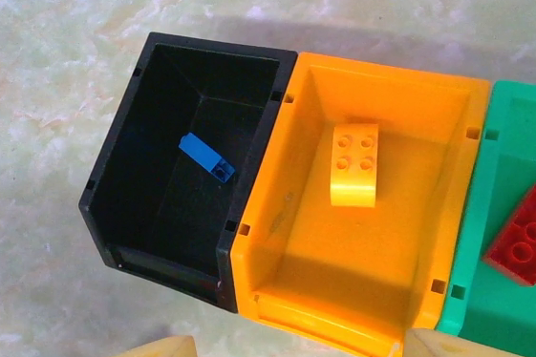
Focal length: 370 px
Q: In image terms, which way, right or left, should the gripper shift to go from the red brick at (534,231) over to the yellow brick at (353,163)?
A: left
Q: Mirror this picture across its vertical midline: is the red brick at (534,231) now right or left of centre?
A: left
